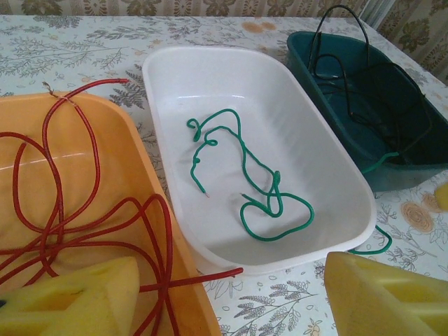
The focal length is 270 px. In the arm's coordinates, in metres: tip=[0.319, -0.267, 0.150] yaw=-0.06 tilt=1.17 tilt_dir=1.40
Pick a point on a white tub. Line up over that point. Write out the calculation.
White tub: pixel (192, 82)
Where the gripper would land: (202, 311)
Offset right in the picture: about -0.021 m
Offset up in the picture: about 0.250 m
Picture right, in the arm's axes = (cos(yaw), sin(yaw)) = (cos(-0.06), sin(-0.06)) = (0.998, -0.060)
Picture up, in the arm's axes = (-sin(yaw), cos(yaw)) = (0.060, 0.998)
Move = offset right * picture right + offset up * picture up = -0.021 * (0.998, -0.060) + 0.250 * (0.060, 0.998) = (-0.006, 0.251) m
New position = tip + move = (0.319, -0.267) + (-0.006, 0.251) = (0.313, -0.016) m
Distance to move = sqrt((-0.006)^2 + 0.251^2) = 0.251 m
Lined up before the move (within 0.02 m)? 0.251 >= 0.02, so no
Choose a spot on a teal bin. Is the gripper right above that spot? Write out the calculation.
Teal bin: pixel (409, 115)
Where the gripper would land: (202, 311)
Offset right in the picture: about 0.266 m
Offset up in the picture: about 0.248 m
Picture right, in the arm's axes = (cos(yaw), sin(yaw)) = (cos(-0.06), sin(-0.06)) = (0.998, -0.060)
Picture up, in the arm's axes = (-sin(yaw), cos(yaw)) = (0.060, 0.998)
Move = offset right * picture right + offset up * picture up = 0.266 * (0.998, -0.060) + 0.248 * (0.060, 0.998) = (0.280, 0.232) m
New position = tip + move = (0.319, -0.267) + (0.280, 0.232) = (0.599, -0.035) m
Distance to move = sqrt(0.280^2 + 0.232^2) = 0.364 m
Lined up (within 0.02 m)? 0.364 >= 0.02, so no
